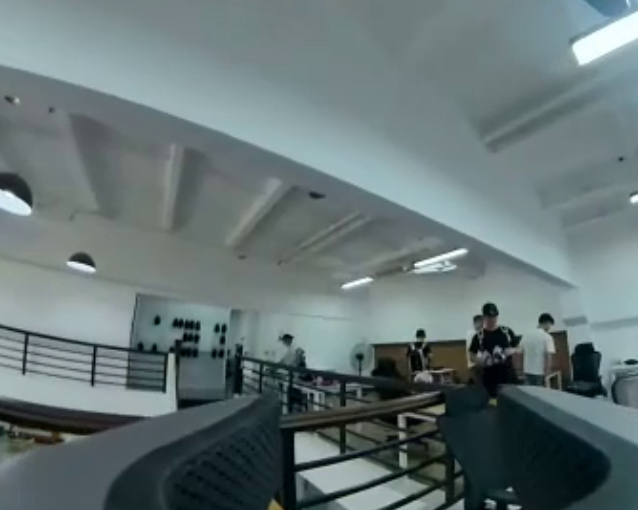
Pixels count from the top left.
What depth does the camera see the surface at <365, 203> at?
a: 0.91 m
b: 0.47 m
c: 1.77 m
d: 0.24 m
c
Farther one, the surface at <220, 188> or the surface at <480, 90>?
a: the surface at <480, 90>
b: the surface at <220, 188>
b
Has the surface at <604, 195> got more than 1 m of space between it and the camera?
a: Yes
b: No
a
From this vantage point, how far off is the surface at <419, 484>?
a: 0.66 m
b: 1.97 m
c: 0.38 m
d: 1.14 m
b
